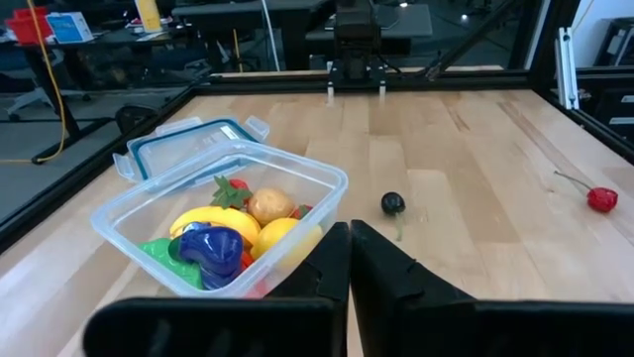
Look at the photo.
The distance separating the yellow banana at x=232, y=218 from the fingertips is 21.8 centimetres.
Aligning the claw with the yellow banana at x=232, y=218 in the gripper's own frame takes 9.4 centimetres to the left and 8.2 centimetres down.
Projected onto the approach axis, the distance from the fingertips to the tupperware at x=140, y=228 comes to 21.1 centimetres.
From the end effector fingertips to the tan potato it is 21.3 centimetres.
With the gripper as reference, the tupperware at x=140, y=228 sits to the left.
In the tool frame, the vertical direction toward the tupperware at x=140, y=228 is down.
